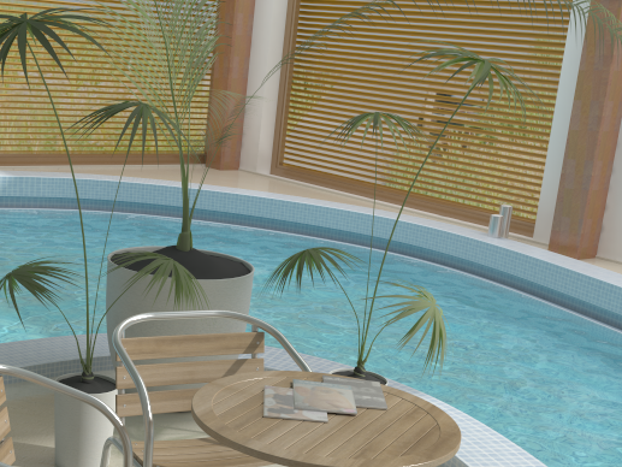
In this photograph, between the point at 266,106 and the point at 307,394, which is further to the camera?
the point at 266,106

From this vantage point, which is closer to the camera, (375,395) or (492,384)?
(375,395)

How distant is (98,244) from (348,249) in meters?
2.44

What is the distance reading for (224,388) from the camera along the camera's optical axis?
289cm

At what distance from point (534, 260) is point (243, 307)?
15.9ft

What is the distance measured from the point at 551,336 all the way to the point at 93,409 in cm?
472

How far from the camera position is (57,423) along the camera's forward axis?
3.91 meters

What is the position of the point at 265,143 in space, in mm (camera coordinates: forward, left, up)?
(13029, 560, 1082)

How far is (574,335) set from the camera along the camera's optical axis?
7.96 metres

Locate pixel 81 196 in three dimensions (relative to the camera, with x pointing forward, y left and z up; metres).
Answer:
(10.75, 2.34, 0.38)

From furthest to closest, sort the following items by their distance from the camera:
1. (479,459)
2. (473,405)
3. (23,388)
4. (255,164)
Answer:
(255,164) > (473,405) > (23,388) > (479,459)

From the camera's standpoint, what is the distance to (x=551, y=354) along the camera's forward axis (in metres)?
7.37

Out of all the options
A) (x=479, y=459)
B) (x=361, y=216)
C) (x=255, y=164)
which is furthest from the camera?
(x=255, y=164)

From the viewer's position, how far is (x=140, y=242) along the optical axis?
9.55m

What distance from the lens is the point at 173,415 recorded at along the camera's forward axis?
15.2ft

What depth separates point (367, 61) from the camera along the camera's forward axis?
12.3 metres

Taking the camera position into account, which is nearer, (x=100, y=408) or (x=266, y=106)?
(x=100, y=408)

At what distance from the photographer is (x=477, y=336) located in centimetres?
761

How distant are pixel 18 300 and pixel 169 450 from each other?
4152 millimetres

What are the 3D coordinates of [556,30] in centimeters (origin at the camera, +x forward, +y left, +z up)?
(1055, -230, 191)

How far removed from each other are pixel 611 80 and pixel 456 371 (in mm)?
3701

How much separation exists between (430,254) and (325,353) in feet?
11.7

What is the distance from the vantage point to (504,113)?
11.0 m
